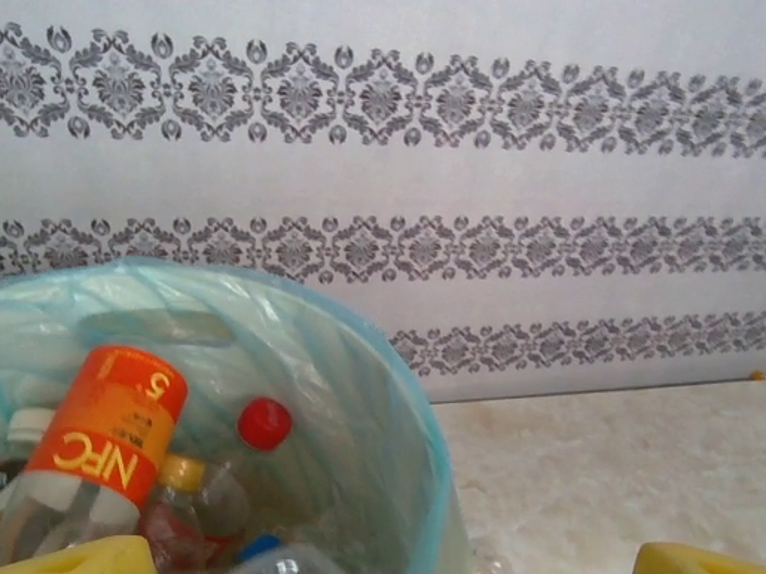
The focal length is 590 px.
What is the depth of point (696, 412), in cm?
72.9
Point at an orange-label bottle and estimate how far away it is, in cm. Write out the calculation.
Position in the image: (109, 433)
Opposite edges: (87, 480), (139, 350)
Size in pixels = √((139 − 87)² + (480 − 350)²) = 140 px
Real size ≈ 7.2 cm
Distance = focal length × real size ÷ size in pixels = 590 × 7.2 ÷ 140 = 30.3 cm
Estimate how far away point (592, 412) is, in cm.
70.4
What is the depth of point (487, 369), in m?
0.68
